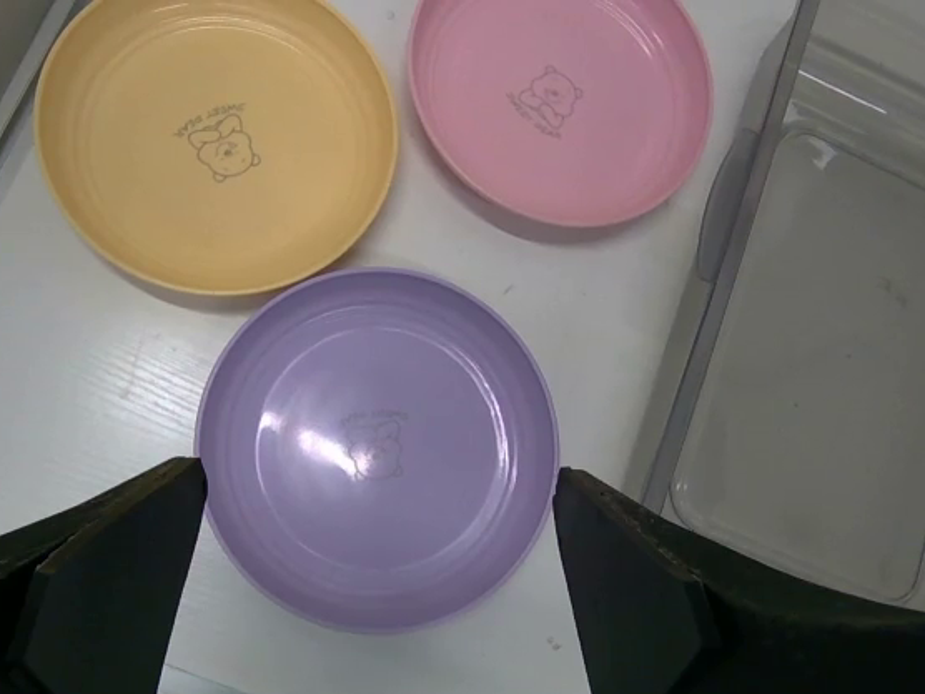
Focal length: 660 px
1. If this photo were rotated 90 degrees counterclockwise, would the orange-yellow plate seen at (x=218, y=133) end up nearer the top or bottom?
Bottom
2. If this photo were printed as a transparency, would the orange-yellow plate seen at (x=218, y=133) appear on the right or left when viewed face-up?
Left
